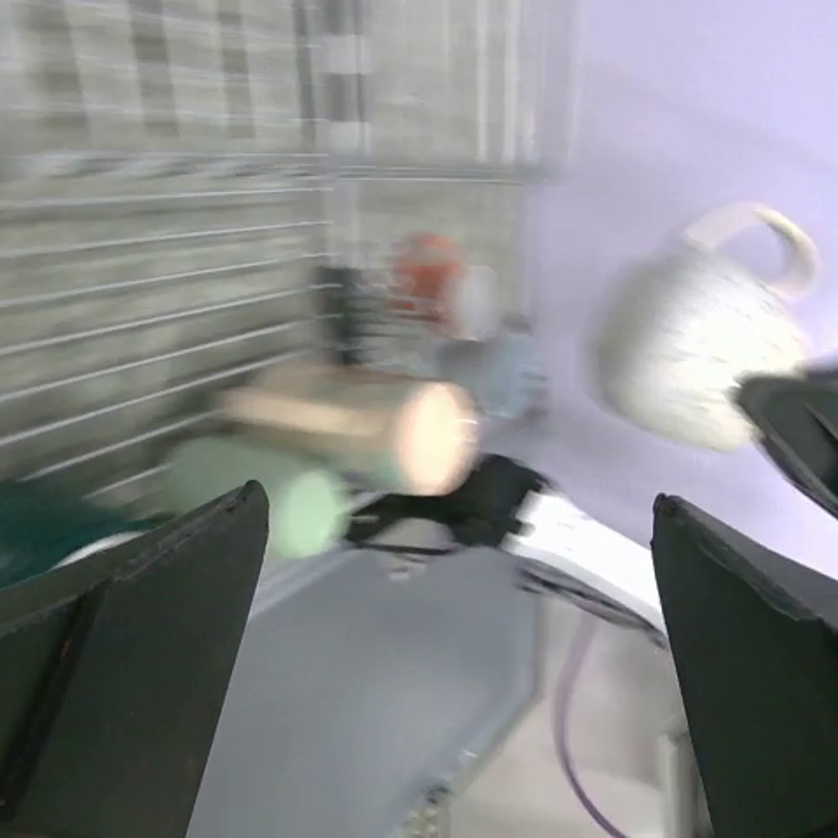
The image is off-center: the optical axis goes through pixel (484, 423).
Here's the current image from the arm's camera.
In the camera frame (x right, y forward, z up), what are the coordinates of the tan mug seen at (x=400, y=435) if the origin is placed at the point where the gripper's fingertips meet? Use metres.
(-0.045, 0.265, 0.010)
